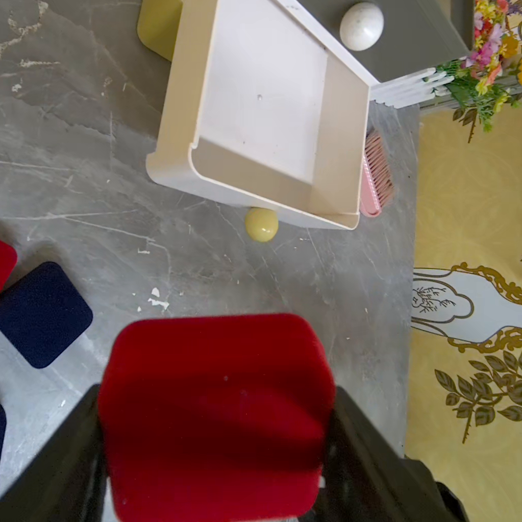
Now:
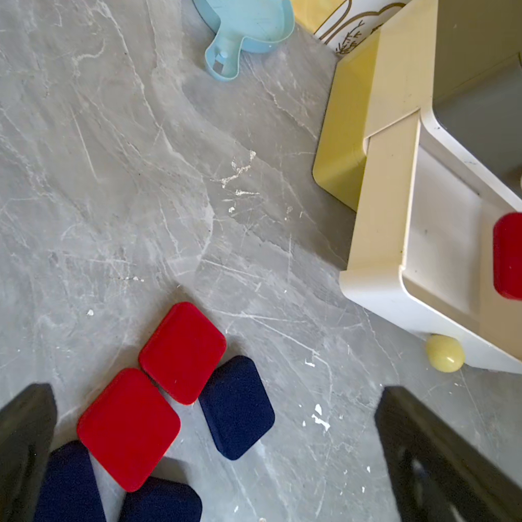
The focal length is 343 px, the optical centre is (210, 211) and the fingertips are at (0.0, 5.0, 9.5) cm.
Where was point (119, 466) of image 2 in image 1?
out of view
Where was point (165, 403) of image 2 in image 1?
out of view
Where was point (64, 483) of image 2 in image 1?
out of view
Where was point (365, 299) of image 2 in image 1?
[172, 183]
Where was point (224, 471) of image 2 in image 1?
[43, 375]
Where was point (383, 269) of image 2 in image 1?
[178, 149]
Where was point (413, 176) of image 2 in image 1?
[214, 28]
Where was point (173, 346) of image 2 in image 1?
out of view
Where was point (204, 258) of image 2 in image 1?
out of view
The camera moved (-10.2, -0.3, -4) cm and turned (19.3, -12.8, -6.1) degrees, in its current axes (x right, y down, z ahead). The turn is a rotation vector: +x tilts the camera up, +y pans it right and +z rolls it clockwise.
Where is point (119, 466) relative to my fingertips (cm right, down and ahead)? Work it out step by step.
Same point in image 1: out of view, so can't triangulate
Depth by eye ~ 22.8 cm
Right of the camera ~ -6.1 cm
Down from the camera ~ 15.9 cm
From the fingertips = (right, down, depth) - fingertips = (-6.1, 15.9, 22.8) - (0.0, 5.0, 9.5) = (-6.1, 10.9, 13.3) cm
Is that point where the fingertips would close? no
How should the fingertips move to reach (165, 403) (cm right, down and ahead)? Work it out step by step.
Same point in image 1: out of view, so can't triangulate
Depth by eye ~ 25.1 cm
Right of the camera ~ -3.3 cm
Down from the camera ~ 13.2 cm
From the fingertips = (right, down, depth) - fingertips = (-3.3, 13.2, 25.1) - (0.0, 5.0, 9.5) = (-3.3, 8.2, 15.6) cm
Is that point where the fingertips would close? no
